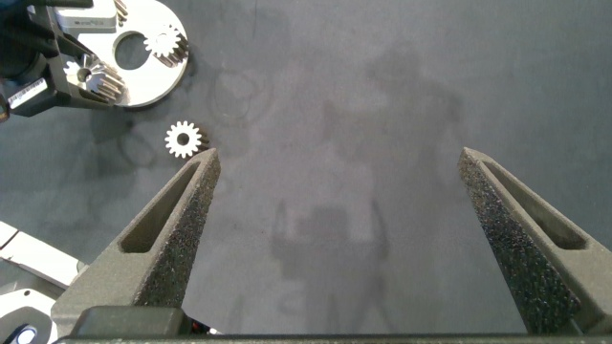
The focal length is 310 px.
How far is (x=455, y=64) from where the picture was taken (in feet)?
1.203

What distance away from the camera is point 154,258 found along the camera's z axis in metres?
0.076

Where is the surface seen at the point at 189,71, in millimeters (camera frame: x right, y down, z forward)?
(-149, -125, 382)

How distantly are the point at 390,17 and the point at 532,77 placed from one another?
18.1cm

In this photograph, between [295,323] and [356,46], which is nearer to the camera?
[295,323]

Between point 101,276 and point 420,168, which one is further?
point 420,168

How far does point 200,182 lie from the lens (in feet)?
0.349

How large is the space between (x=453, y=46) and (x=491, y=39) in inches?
1.81

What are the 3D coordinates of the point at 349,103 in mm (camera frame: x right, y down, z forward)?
(46, -82, 369)

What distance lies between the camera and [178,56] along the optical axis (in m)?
0.365

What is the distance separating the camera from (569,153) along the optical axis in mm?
352

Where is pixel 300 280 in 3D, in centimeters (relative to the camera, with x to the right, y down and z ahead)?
(-1.1, 12.4, 35.5)

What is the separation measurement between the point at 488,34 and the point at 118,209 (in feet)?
1.611

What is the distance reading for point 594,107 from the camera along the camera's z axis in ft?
1.166

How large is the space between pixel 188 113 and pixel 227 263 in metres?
0.186

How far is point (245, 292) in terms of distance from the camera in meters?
0.357

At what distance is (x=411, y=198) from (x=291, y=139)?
0.510 feet

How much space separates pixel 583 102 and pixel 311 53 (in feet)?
1.057

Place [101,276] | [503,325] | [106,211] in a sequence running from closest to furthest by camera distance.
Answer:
1. [101,276]
2. [503,325]
3. [106,211]

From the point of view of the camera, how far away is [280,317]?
35.3cm

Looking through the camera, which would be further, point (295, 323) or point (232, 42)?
point (232, 42)

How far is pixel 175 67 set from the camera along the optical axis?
374 millimetres

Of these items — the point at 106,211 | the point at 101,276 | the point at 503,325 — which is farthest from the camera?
the point at 106,211
